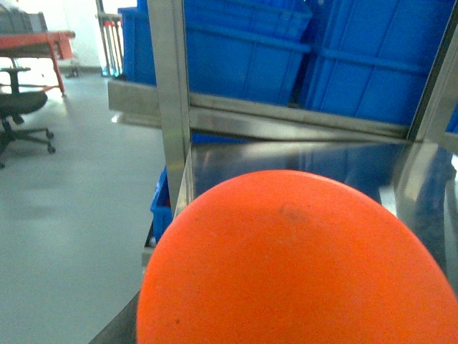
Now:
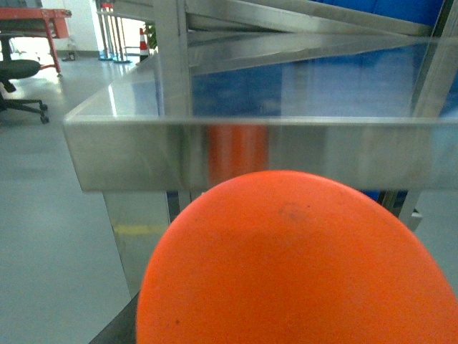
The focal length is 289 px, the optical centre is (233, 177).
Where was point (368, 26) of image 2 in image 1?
[352, 128]
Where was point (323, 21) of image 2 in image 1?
[310, 127]
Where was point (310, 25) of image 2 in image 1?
[299, 132]
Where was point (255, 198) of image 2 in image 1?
moved
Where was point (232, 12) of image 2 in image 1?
[229, 125]
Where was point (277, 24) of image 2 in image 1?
[270, 132]
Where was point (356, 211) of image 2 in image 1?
on the gripper
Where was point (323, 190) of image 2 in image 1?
on the gripper
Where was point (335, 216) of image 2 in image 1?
on the gripper
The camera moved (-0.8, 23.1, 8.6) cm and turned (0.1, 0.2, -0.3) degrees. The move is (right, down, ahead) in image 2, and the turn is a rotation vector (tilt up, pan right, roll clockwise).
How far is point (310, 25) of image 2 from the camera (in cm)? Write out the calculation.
Match in image 1: (299, 132)
Lens distortion: small
With the camera's turn undone = (299, 132) rotated by (-0.1, -0.2, 0.3) degrees = (298, 133)
Disparity in y = 133 - 25 = 108 px
Pixels from centre = 133 - 177 = -44 px
Depth = (focal length * move down - pixels from centre * move ahead) / disparity = (289 * 23.1 - (-44) * 8.6) / 108 = (6675.9 - (-378.4)) / 108 = 7054.3 / 108 = 65.3 cm
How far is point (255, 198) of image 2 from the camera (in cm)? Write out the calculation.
Match in image 1: it moved, so can't triangulate
Depth: about 7.3 cm
